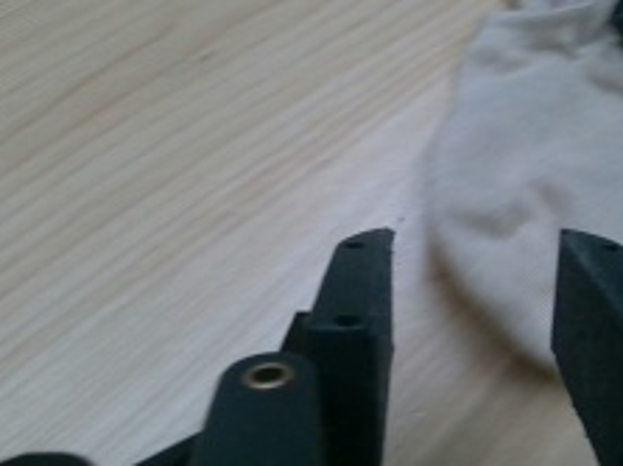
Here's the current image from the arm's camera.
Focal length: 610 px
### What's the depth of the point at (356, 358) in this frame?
74 mm

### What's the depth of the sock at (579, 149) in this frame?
164 mm

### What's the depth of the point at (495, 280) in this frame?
144 mm

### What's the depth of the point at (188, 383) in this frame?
146 mm

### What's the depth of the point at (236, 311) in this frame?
155 mm

